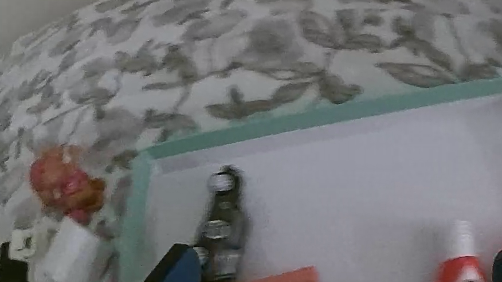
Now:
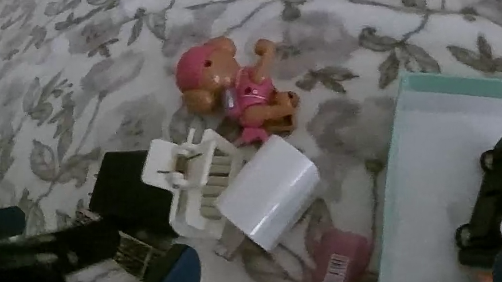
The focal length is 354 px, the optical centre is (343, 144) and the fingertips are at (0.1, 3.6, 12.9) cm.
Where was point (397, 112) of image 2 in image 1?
[132, 182]
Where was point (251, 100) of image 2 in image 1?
[69, 190]
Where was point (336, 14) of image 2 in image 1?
[125, 106]
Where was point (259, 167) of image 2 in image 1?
[56, 240]
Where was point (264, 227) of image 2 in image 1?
[65, 279]
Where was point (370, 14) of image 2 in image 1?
[149, 98]
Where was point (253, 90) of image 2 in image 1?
[69, 183]
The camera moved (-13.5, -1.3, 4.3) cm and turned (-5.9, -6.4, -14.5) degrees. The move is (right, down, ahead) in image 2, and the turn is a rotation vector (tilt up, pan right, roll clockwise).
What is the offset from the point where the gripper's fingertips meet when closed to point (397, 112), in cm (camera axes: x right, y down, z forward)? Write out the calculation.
Match in image 1: (132, 182)
Lens distortion: too large to triangulate
Estimated depth ≈ 16.4 cm
Right of the camera = (x − centre x) × depth / focal length = (397 − 343) × 16.4 / 354 = 2.5 cm
Down from the camera = (y − centre y) × depth / focal length = (112 − 144) × 16.4 / 354 = -1.5 cm
From the fingertips = (right, down, depth) − fingertips = (2.5, -1.5, 16.4) − (0.1, 3.6, 12.9) = (2.4, -5.1, 3.5) cm
If I closed now, would that point be between the fingertips? no
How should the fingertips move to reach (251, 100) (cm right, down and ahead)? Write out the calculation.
Match in image 1: (69, 190)
Lens distortion: too large to triangulate
Estimated depth ≈ 18.7 cm
Right of the camera ≈ -5.0 cm
Down from the camera ≈ -2.4 cm
From the fingertips = (right, down, depth) − fingertips = (-5.0, -2.4, 18.7) − (0.1, 3.6, 12.9) = (-5.1, -6.0, 5.8) cm
If I closed now, would that point be between the fingertips? no
